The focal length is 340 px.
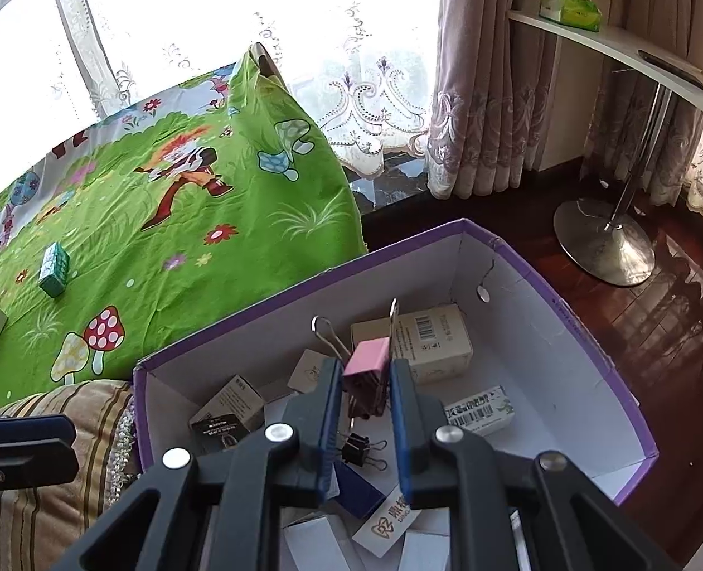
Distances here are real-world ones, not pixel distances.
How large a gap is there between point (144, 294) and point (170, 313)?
4.7 centimetres

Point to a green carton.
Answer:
(54, 269)

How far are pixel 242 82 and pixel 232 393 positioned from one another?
1.572 ft

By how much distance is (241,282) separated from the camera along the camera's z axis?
27.2 cm

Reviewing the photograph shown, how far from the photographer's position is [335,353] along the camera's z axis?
314mm

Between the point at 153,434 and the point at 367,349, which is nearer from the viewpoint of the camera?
the point at 367,349

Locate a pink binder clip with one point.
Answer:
[366, 372]

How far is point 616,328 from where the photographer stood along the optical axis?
31.72 inches

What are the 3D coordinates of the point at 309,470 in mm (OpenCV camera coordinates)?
(-10, 43, 72)

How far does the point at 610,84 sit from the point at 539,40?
0.527 m

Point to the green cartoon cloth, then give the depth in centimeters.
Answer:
(150, 243), 32.7 centimeters

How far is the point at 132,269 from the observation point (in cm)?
30.9

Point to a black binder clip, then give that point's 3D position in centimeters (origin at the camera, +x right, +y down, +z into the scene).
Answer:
(359, 447), at (0.6, 13.5, 26.4)

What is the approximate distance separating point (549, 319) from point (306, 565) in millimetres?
246

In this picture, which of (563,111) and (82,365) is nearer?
(82,365)

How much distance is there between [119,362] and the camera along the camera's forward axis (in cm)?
24.1

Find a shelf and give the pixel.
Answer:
[635, 57]

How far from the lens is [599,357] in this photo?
0.594 ft

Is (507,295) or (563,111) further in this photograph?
(563,111)

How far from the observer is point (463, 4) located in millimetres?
560

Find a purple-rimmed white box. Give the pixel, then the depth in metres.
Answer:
(569, 319), 0.204 metres

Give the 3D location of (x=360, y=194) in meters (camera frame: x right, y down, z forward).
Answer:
(0.029, -0.303, 1.124)

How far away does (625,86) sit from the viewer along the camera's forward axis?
2.690ft
